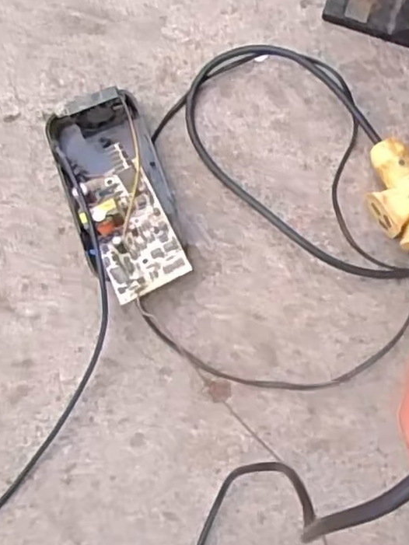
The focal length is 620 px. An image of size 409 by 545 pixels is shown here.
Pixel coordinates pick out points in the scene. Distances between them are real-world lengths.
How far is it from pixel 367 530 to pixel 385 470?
0.170 ft

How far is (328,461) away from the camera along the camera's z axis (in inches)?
21.36

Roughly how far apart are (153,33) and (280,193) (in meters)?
0.21

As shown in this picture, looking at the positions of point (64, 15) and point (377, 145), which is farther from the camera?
point (64, 15)

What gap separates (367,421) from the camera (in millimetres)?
549

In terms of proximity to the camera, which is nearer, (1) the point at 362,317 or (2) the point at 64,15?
(1) the point at 362,317

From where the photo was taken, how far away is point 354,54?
0.60 metres

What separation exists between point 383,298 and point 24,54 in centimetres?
43.0

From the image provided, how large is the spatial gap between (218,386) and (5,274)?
0.23 m

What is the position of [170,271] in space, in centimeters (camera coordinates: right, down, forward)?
(-2.9, -0.1, 53.4)

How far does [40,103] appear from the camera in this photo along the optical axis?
2.011 ft

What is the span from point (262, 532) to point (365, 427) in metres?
0.13

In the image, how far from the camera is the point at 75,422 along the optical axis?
56.2 centimetres

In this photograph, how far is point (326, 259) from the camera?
567 mm

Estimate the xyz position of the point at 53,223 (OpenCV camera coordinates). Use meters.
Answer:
(-0.144, -0.047, 0.595)

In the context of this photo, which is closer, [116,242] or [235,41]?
[116,242]

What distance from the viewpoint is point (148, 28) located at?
0.62 m

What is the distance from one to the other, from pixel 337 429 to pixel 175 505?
15.6cm

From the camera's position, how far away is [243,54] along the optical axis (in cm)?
59.6

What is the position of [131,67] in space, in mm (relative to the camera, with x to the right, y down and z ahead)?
(-74, -207, 616)

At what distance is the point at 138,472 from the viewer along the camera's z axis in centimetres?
55.1
